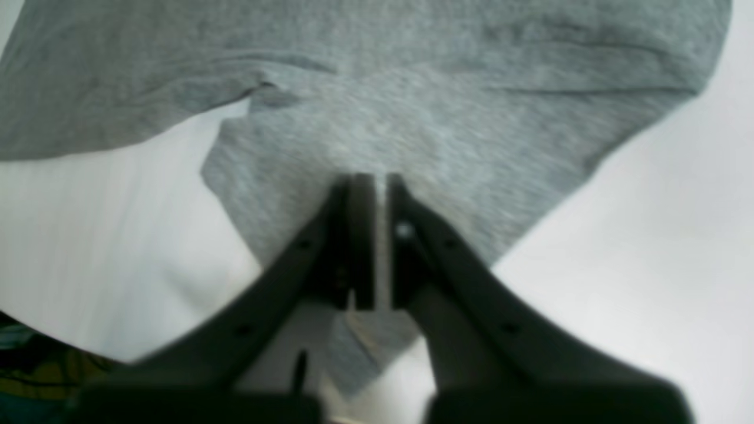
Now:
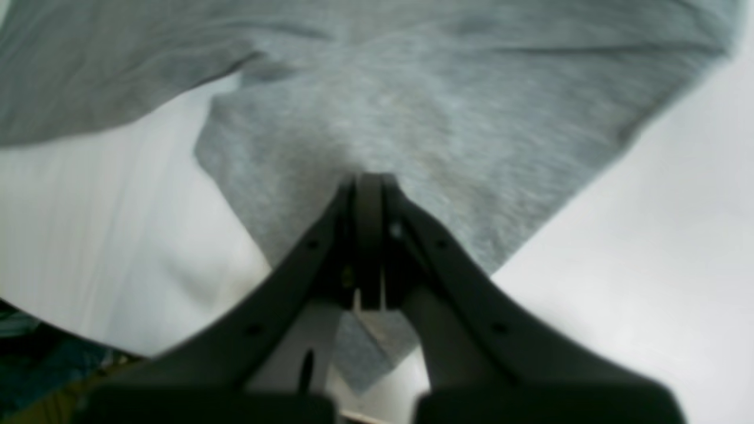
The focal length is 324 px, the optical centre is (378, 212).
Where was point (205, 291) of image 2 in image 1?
[205, 300]
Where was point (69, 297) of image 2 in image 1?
[67, 308]
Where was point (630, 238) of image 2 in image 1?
[598, 256]
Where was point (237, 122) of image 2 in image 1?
[242, 145]
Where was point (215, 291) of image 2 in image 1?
[214, 300]
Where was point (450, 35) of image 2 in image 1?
[440, 74]
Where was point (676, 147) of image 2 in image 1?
[636, 176]
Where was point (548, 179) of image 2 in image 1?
[525, 202]
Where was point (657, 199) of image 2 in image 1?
[621, 222]
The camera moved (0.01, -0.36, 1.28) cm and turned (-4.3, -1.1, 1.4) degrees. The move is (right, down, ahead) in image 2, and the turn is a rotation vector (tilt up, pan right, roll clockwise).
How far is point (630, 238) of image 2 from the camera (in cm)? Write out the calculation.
Match in image 1: (598, 256)
Lens distortion: small
Without the rotation = (598, 256) rotated by (4.3, 1.1, -1.4) degrees = (606, 226)
Disparity in x = 606 - 630 = -24 px
Pixels from centre = 606 - 378 = 228 px
Depth = (focal length * move right - pixels from centre * move ahead) / disparity = (324 * 0.01 - 228 * 1.28) / (-24) = (3.24 - 291.84) / (-24) = -288.6 / (-24) = 12.0 cm
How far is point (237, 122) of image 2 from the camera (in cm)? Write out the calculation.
Match in image 1: (242, 145)
Lens distortion: small
Without the rotation = (242, 145) rotated by (4.3, 1.1, -1.4) degrees = (245, 123)
Disparity in x = 245 - 237 = 8 px, too small to triangulate
Depth by eye: about 18.1 cm
